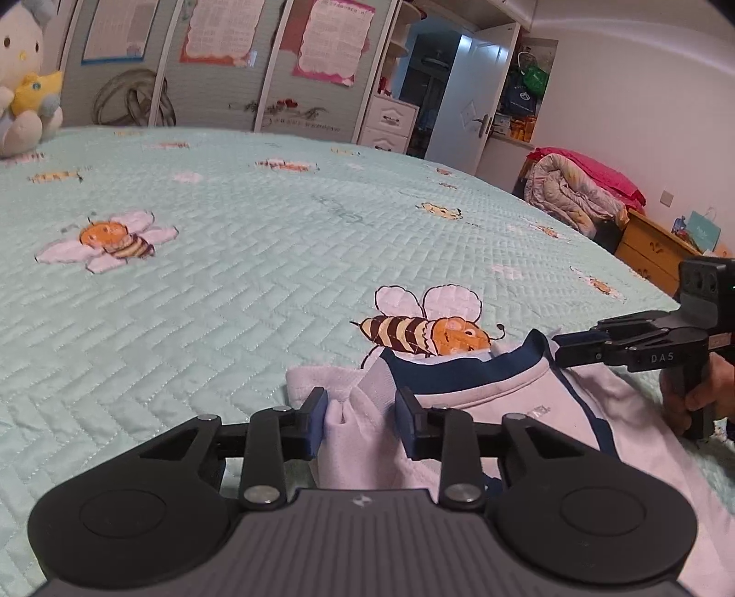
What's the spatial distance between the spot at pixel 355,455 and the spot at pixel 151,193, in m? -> Somewhere around 0.420 m.
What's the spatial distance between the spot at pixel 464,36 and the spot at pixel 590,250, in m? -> Somewhere around 3.146 m.
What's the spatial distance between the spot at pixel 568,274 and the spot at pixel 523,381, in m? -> Somewhere around 0.445 m.
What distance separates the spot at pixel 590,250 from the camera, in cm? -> I'd say 86.6 cm.
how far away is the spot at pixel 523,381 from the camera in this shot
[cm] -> It's 21.7 cm away.
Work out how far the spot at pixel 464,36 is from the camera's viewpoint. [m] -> Its depth is about 2.542 m.
